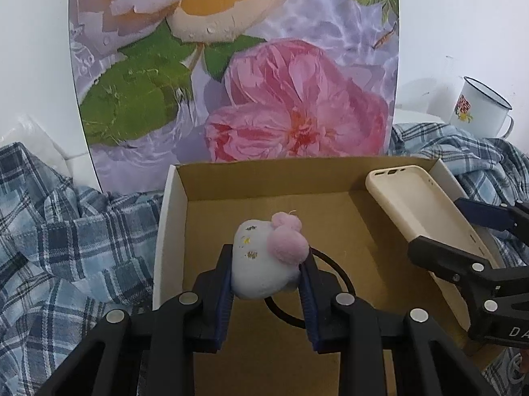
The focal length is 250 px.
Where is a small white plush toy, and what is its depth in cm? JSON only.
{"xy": [269, 251], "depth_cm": 9.5}
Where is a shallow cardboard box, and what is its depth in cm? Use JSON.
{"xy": [265, 387], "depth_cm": 10.8}
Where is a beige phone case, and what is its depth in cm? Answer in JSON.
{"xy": [417, 205], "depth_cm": 17.1}
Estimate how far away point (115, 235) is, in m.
0.154
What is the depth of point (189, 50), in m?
0.159
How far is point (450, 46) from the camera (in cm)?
30.2
